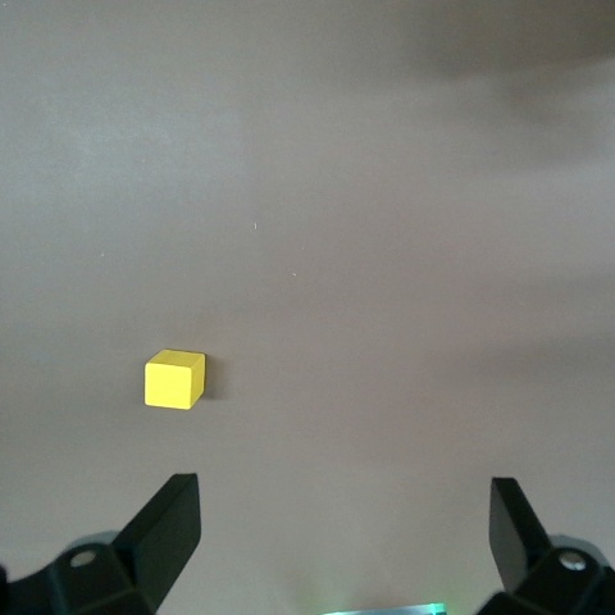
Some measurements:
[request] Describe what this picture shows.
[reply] A small yellow cube sits on a plain grey surface, with two black gripper fingers at the lower corners and a sliver of something teal at the bottom edge.
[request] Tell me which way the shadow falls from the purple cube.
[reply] The cube is actually yellow, and its shadow falls to the right.
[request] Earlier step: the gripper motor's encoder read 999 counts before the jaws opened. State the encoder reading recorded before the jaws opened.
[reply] The encoder read 999 counts before the jaws opened.
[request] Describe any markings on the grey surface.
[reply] The grey surface is mostly plain, with a few tiny pale specks and some soft, blurry shading.
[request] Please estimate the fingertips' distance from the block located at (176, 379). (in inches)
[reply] ~17 inches
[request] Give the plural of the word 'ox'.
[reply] Oxen
